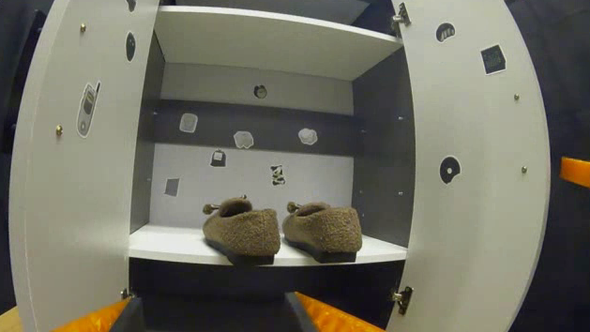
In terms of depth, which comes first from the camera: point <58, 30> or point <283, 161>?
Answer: point <58, 30>
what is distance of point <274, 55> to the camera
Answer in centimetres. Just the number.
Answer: 64.7
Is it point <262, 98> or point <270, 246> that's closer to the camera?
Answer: point <270, 246>
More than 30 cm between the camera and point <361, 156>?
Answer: Yes.
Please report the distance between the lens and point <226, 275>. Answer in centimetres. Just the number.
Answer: 68.1
